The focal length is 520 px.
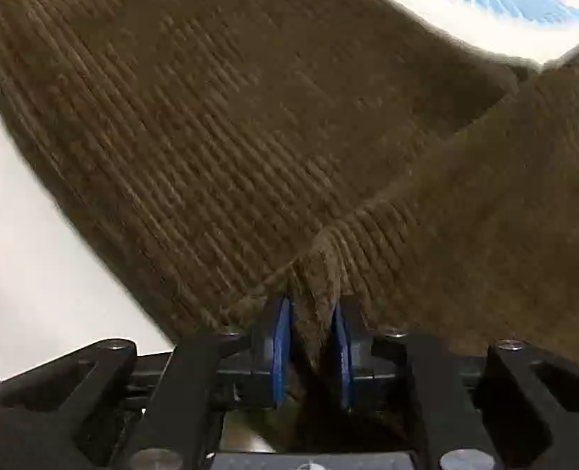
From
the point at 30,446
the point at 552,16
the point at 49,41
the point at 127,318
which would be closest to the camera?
the point at 30,446

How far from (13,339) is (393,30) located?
0.249m

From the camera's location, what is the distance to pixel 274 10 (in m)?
0.267

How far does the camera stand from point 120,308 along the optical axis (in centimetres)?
17.9

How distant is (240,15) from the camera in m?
0.258

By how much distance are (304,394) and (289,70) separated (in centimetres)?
16.4

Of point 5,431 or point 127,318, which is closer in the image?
point 5,431

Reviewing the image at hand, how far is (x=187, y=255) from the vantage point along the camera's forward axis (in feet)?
0.608

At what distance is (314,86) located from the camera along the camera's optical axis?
246 mm

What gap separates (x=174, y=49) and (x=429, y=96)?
0.431 feet

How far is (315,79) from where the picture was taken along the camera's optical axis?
0.249m

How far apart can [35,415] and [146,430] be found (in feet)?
0.054

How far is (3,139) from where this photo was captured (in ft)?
0.671

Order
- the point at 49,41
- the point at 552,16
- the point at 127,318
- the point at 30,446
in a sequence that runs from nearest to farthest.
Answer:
the point at 30,446
the point at 127,318
the point at 49,41
the point at 552,16

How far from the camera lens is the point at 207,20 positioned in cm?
25.0

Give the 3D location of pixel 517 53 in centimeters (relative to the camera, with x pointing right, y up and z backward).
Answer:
(18.3, 14.4, -37.8)

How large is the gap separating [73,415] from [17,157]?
0.549 feet

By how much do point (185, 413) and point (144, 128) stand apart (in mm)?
160

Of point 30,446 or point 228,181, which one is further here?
point 228,181

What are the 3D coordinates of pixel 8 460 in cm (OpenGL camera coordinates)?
(-3.6, -2.9, -5.6)

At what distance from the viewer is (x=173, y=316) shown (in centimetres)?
17.8

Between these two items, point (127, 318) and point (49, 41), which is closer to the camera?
point (127, 318)

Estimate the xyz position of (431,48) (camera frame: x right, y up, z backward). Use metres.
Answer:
(0.081, 0.105, -0.280)
